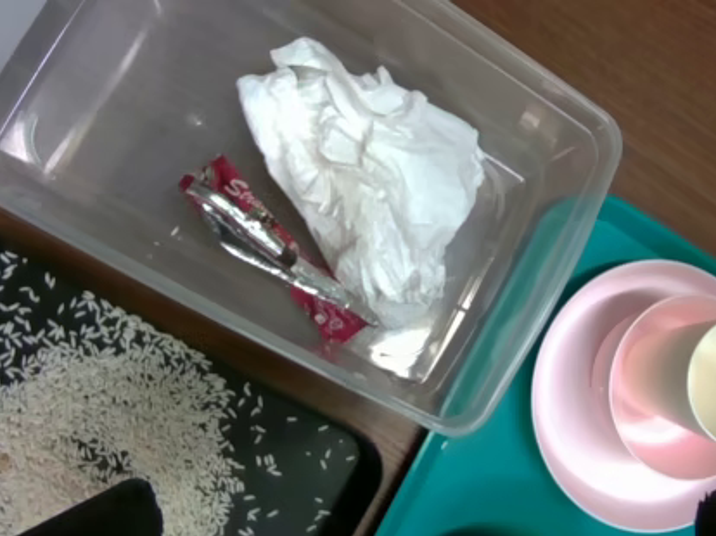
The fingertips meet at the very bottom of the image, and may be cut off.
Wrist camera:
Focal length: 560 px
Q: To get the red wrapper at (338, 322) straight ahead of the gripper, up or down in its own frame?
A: Move down.
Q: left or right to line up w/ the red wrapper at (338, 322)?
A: Left, judging by the image.
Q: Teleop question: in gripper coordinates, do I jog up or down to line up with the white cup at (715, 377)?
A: Go down.
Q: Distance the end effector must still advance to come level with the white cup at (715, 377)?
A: That'd be 20.6 cm.
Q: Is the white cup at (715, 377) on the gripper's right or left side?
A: Going by the photo, right.
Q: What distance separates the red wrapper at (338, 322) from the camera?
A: Roughly 34.3 cm.
